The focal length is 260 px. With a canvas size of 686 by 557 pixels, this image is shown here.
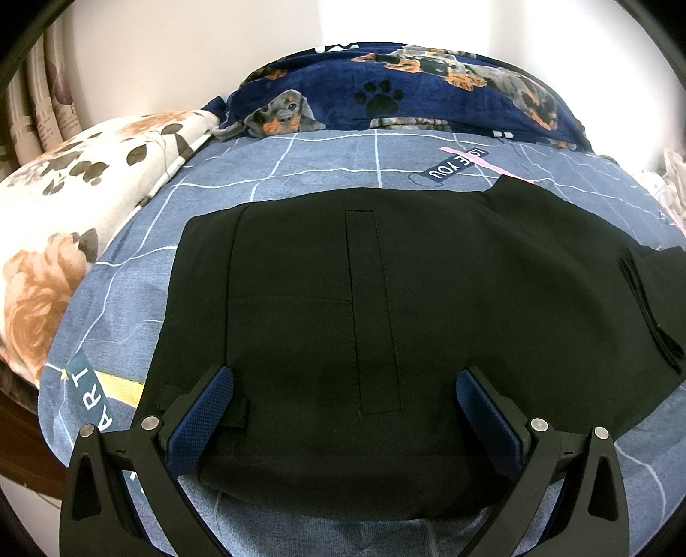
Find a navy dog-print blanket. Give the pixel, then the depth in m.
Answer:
(429, 94), 0.326 m

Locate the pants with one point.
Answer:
(648, 300)

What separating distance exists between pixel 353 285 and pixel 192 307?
0.09 m

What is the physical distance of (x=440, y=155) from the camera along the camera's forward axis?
28.9 centimetres

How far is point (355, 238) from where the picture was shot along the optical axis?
0.14 m

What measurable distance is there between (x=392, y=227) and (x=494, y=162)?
260 mm

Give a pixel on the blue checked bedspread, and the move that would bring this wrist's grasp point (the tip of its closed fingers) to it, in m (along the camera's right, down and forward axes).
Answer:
(326,159), offset (-0.021, -0.197, 0.166)

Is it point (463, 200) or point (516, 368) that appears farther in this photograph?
point (463, 200)

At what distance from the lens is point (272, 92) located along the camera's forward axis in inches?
14.74

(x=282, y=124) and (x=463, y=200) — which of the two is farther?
(x=282, y=124)

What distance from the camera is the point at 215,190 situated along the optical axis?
26.8 centimetres

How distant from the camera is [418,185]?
24.4 cm

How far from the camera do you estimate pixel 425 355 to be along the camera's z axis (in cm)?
11.0

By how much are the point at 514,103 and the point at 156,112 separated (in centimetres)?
83.3

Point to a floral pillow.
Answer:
(64, 223)

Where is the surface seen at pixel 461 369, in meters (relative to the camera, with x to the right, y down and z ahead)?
(0.053, 0.035, 0.106)

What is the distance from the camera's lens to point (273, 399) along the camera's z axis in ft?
0.33

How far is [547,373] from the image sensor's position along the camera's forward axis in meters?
0.10

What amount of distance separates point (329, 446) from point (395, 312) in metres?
0.07

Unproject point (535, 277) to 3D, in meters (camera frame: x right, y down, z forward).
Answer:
(0.117, -0.008, 0.131)
